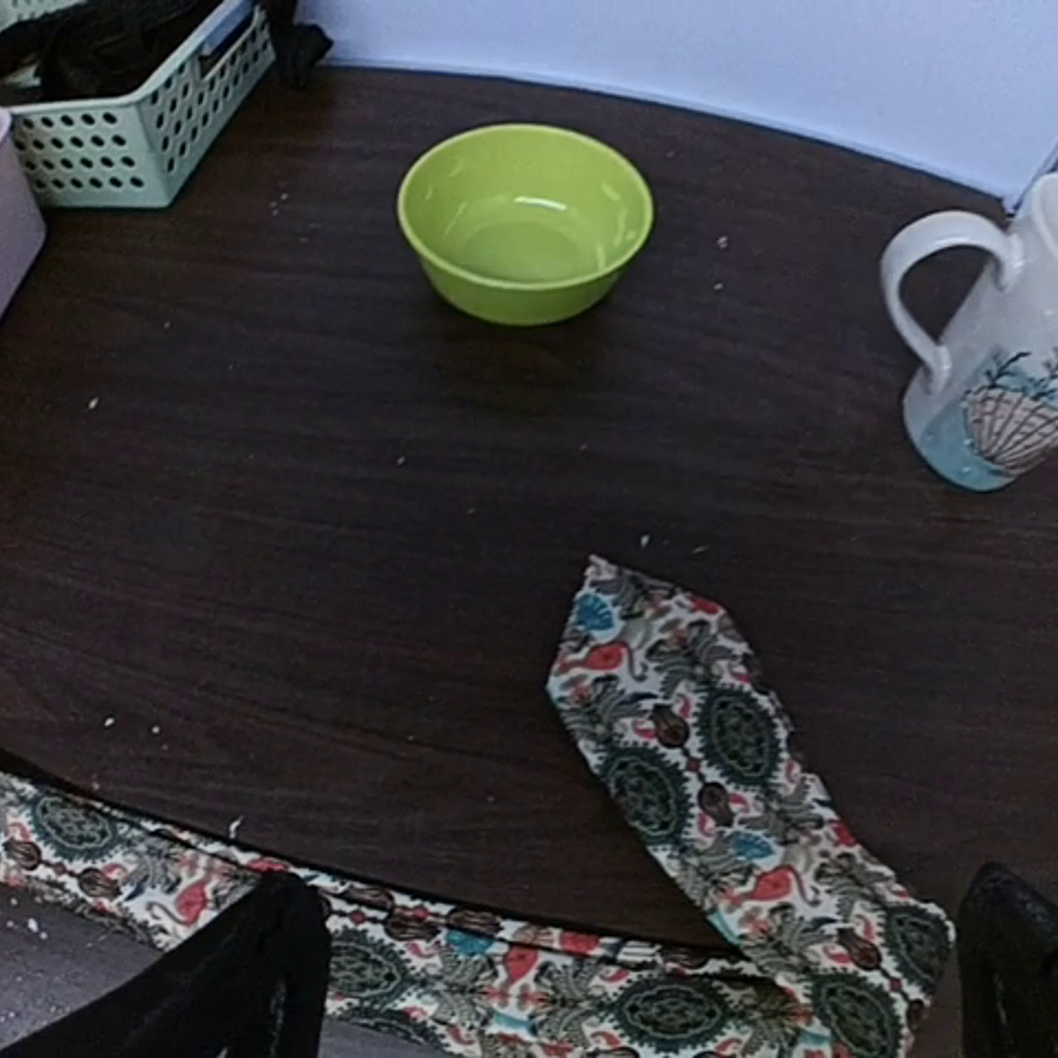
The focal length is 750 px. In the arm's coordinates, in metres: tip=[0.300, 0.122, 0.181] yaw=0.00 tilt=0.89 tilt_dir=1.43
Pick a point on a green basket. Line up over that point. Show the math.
Green basket: pixel (109, 135)
Where the gripper would land: (561, 895)
Error right in the picture ≈ -0.250 m
Error up in the picture ≈ 0.315 m
Picture right, in the arm's axes = (cos(yaw), sin(yaw)) = (cos(0.00), sin(0.00)) = (1.000, 0.000)
Picture up, in the arm's axes = (-sin(yaw), cos(yaw)) = (0.000, 1.000)
Move = error right × picture right + error up × picture up = -0.250 × (1.000, 0.000) + 0.315 × (0.000, 1.000) = (-0.250, 0.315) m
Target = tip + move = (0.300, 0.122) + (-0.250, 0.315) = (0.050, 0.437) m
Distance to move = √((-0.250)² + 0.315²) = 0.402 m
Lined up before the move (within 0.02 m)? 0.402 ≥ 0.02, so no
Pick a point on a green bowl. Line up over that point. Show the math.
Green bowl: pixel (525, 219)
Where the gripper would land: (561, 895)
Error right in the picture ≈ -0.027 m
Error up in the picture ≈ 0.304 m
Picture right, in the arm's axes = (cos(yaw), sin(yaw)) = (cos(0.00), sin(0.00)) = (1.000, 0.000)
Picture up, in the arm's axes = (-sin(yaw), cos(yaw)) = (0.000, 1.000)
Move = error right × picture right + error up × picture up = -0.027 × (1.000, 0.000) + 0.304 × (0.000, 1.000) = (-0.027, 0.304) m
Target = tip + move = (0.300, 0.122) + (-0.027, 0.304) = (0.273, 0.426) m
Distance to move = √((-0.027)² + 0.304²) = 0.305 m
Lined up before the move (within 0.02 m)? 0.305 ≥ 0.02, so no
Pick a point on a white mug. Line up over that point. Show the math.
White mug: pixel (1026, 331)
Where the gripper would land: (561, 895)
Error right in the picture ≈ 0.167 m
Error up in the picture ≈ 0.187 m
Picture right, in the arm's axes = (cos(yaw), sin(yaw)) = (cos(0.00), sin(0.00)) = (1.000, 0.000)
Picture up, in the arm's axes = (-sin(yaw), cos(yaw)) = (0.000, 1.000)
Move = error right × picture right + error up × picture up = 0.167 × (1.000, 0.000) + 0.187 × (0.000, 1.000) = (0.167, 0.187) m
Target = tip + move = (0.300, 0.122) + (0.167, 0.187) = (0.467, 0.309) m
Distance to move = √(0.167² + 0.187²) = 0.251 m
Lined up before the move (within 0.02 m)? 0.251 ≥ 0.02, so no
